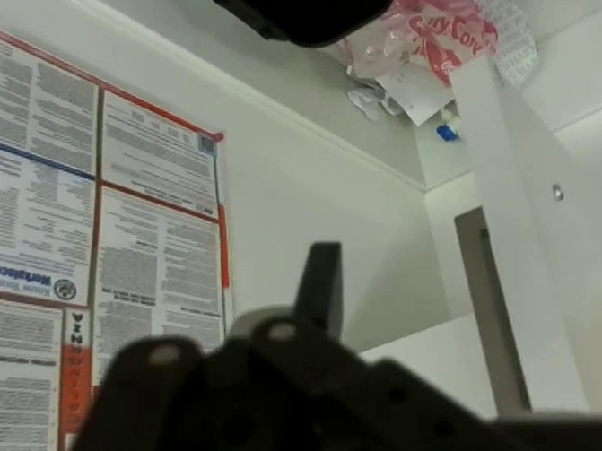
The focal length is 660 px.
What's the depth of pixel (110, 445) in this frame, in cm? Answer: 9.3 cm
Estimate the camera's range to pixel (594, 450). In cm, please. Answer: 8.6 cm
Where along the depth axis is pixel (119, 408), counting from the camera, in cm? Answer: 10.1 cm
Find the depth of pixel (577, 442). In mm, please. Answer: 88 mm
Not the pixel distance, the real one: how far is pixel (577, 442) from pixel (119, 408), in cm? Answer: 6.5 cm
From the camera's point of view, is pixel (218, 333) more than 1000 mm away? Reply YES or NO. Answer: NO
